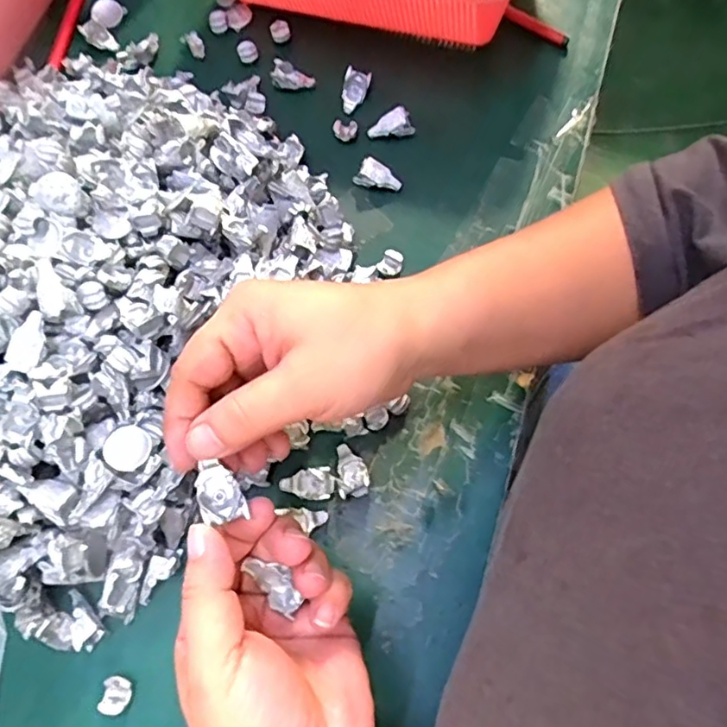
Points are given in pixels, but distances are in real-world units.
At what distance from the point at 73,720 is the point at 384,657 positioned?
167mm

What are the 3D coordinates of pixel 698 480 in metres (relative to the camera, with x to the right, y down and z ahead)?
(0.105, 0.037, 0.185)

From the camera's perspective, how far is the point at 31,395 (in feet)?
0.965

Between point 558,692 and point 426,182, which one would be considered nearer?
point 558,692

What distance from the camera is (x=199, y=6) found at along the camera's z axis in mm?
478

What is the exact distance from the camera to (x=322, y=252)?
0.379 metres

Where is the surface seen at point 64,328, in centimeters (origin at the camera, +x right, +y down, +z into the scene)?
(-16.0, -1.9, 31.6)

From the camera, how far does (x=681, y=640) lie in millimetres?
166

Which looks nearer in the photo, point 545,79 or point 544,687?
point 544,687

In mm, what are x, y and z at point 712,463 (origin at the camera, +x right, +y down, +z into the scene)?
(109, 31, 184)

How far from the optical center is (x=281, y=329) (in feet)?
0.745

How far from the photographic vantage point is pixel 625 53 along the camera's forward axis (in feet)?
4.438

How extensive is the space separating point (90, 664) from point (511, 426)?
268 mm

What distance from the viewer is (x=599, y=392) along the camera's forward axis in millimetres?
230

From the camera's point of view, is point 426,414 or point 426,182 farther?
point 426,182

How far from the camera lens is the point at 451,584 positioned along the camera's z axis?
321 mm

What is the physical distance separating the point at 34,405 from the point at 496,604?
0.788 feet

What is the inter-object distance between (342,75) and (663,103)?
4.122 ft

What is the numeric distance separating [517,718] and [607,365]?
0.132 metres

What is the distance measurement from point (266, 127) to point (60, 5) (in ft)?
0.808

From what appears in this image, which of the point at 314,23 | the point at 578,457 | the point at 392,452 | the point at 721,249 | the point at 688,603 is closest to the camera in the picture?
the point at 688,603

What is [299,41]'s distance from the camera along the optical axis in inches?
18.26

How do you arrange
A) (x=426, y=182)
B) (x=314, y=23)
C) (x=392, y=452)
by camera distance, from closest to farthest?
(x=392, y=452) → (x=426, y=182) → (x=314, y=23)
